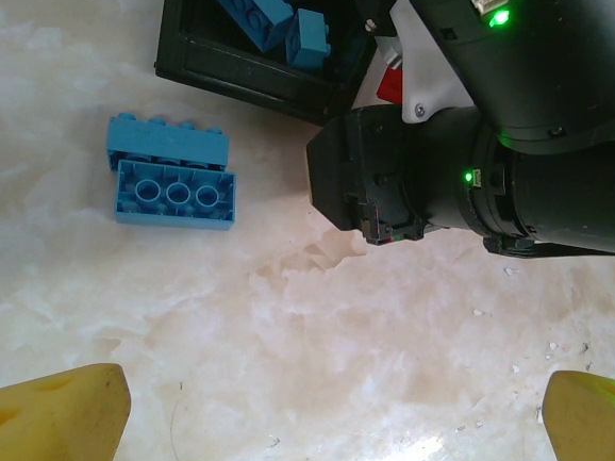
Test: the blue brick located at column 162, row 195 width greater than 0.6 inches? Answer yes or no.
yes
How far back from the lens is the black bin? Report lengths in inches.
Around 9.3 inches.
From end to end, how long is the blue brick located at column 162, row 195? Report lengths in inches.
It comes to about 2.5 inches.
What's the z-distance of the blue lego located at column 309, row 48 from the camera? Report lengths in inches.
Depth: 10.4 inches.
